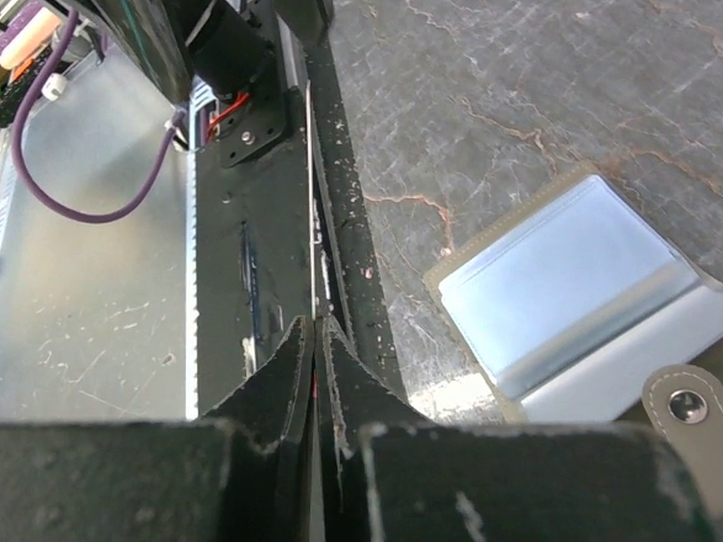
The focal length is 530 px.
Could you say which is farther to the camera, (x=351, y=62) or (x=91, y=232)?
(x=91, y=232)

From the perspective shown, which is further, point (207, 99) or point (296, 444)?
point (207, 99)

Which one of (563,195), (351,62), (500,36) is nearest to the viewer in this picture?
(563,195)

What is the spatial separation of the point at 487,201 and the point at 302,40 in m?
0.184

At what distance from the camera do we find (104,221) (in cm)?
45.4

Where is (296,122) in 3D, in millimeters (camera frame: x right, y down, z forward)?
(-52, -118, 417)

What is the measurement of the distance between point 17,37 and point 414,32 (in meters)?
0.802

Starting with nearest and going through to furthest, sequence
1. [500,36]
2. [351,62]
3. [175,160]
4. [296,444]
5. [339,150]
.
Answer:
[296,444], [500,36], [339,150], [351,62], [175,160]

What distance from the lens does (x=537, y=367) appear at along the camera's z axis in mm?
246

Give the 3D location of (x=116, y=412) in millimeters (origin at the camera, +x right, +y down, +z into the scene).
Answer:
(-190, 109, 398)

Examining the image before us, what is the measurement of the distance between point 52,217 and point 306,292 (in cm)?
41.7

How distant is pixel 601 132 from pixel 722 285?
99 mm

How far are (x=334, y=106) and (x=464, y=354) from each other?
0.226 metres

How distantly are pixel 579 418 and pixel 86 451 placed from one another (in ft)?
0.760

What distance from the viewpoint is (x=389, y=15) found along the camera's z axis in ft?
1.343

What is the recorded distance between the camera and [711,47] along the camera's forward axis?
271 mm

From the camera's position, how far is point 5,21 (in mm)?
1007

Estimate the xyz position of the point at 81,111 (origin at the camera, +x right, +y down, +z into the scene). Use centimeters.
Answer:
(-36.5, -20.8, 66.1)

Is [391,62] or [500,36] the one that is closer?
[500,36]

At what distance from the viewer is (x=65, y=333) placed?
482 mm

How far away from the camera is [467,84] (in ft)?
1.124

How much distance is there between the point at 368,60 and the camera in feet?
1.324

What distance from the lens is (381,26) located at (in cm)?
41.0
